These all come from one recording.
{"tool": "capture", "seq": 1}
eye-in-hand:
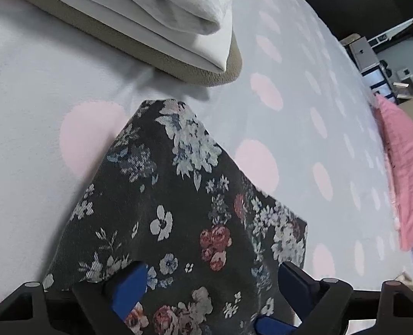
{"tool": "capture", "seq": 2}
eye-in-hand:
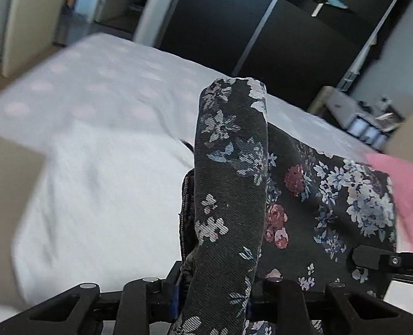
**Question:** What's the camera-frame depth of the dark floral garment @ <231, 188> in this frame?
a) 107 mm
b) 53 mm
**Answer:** a

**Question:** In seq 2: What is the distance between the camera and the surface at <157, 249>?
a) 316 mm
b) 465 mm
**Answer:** a

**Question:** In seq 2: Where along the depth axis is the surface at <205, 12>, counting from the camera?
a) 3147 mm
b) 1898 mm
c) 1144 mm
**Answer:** b

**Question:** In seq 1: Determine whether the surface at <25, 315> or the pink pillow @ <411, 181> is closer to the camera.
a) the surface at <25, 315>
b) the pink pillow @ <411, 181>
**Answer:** a

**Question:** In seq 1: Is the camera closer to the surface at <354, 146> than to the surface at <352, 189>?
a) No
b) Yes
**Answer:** a

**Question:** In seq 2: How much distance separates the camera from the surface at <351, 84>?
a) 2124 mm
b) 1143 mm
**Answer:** a

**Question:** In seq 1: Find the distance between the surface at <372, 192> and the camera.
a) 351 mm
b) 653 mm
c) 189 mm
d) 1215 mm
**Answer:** b

